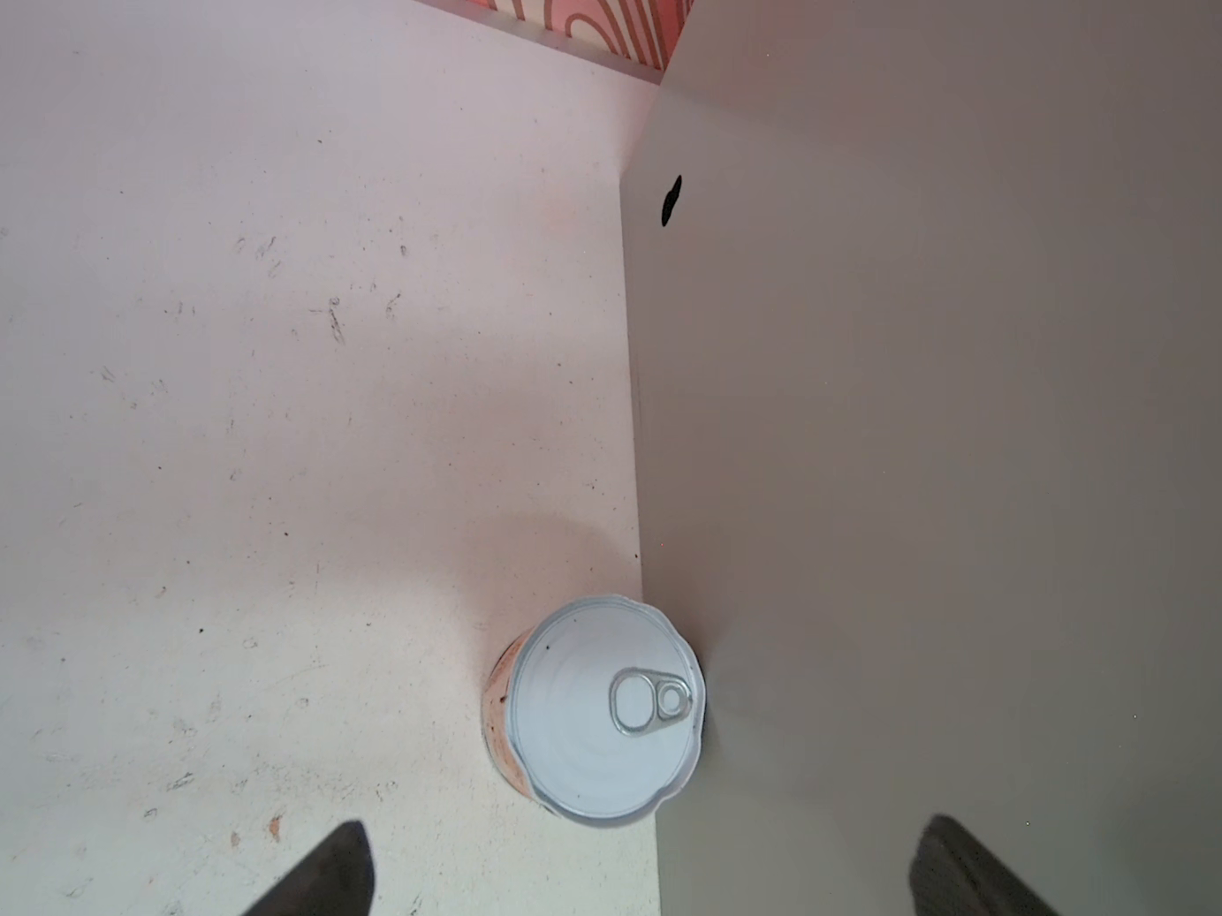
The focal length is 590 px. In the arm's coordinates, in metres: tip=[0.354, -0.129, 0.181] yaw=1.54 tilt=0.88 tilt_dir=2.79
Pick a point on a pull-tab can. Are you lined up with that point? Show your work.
Pull-tab can: pixel (598, 720)
Spot straight below the gripper: (482, 799)
Gap right in the image ≈ 0.029 m
Gap up in the image ≈ 0.026 m
Image right, in the arm's axes = (cos(yaw), sin(yaw)) = (cos(1.54), sin(1.54)) = (0.031, 1.000)
Image up, in the arm's axes = (-sin(yaw), cos(yaw)) = (-1.000, 0.031)
Move = gap right × image right + gap up × image up = 0.029 × (0.031, 1.000) + 0.026 × (-1.000, 0.031) = (-0.025, 0.030) m
Goal = tip + move = (0.354, -0.129) + (-0.025, 0.030) = (0.329, -0.099) m
Length of the move = √((-0.025)² + 0.030²) = 0.039 m
Lined up (within 0.02 m)? 0.039 ≥ 0.02, so no
